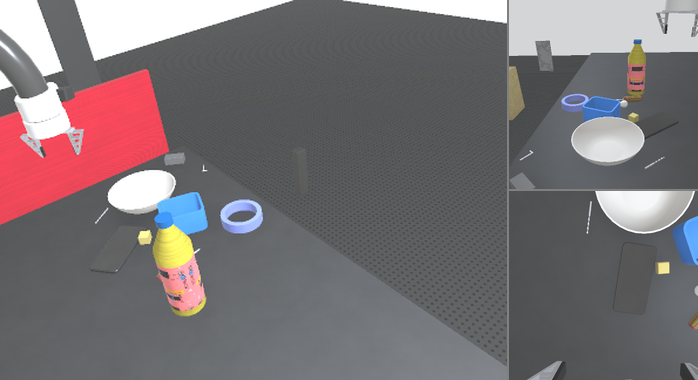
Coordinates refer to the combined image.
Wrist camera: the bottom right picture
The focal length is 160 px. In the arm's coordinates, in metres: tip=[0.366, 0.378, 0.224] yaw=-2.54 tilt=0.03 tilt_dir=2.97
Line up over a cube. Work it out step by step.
Cube: at (662, 267)
Where the gripper would land: (617, 286)
Error right in the picture ≈ 0.089 m
Error up in the picture ≈ 0.042 m
Picture right, in the arm's axes = (cos(yaw), sin(yaw)) = (cos(-2.54), sin(-2.54)) = (-0.824, -0.566)
Picture up, in the arm's axes = (-sin(yaw), cos(yaw)) = (0.566, -0.824)
Move = error right × picture right + error up × picture up = 0.089 × (-0.824, -0.566) + 0.042 × (0.566, -0.824) = (-0.050, -0.085) m
New position = tip + move = (0.366, 0.378) + (-0.050, -0.085) = (0.316, 0.293) m
Distance to move = √((-0.050)² + (-0.085)²) = 0.099 m
Lined up to begin with (within 0.02 m)? 0.099 ≥ 0.02, so no
